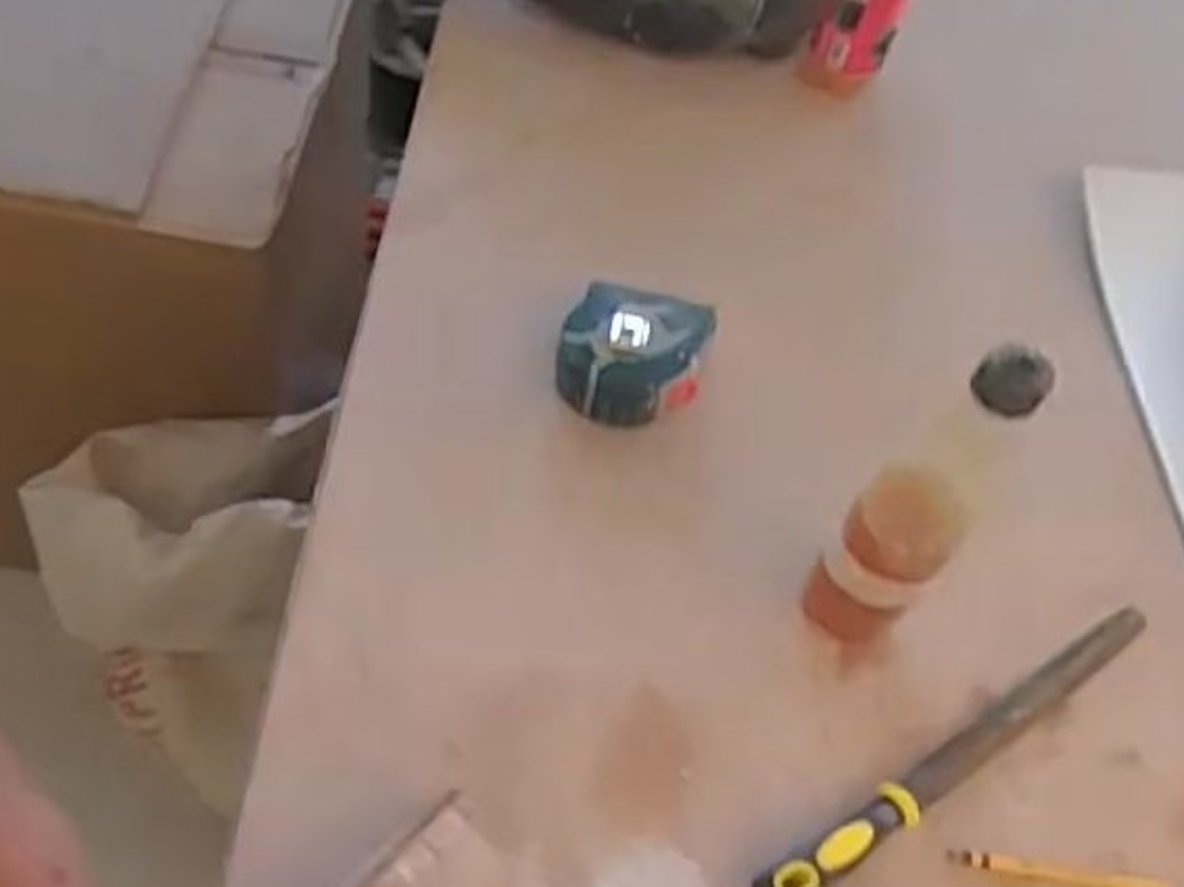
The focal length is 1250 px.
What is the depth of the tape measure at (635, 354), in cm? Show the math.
Edges: (559, 334), (713, 334)
True size ≈ 9.5 cm
Apparent size = 713 − 559 = 154 px
Depth = focal length × true size / apparent size = 1250 × 9.5 / 154 = 77.1 cm
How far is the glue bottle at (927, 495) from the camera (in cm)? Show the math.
Edges: (1029, 346), (827, 634)
True size ≈ 17.5 cm
Apparent size = √((1029 − 827)² + (634 − 346)²) = 352 px
Depth = focal length × true size / apparent size = 1250 × 17.5 / 352 = 62.1 cm
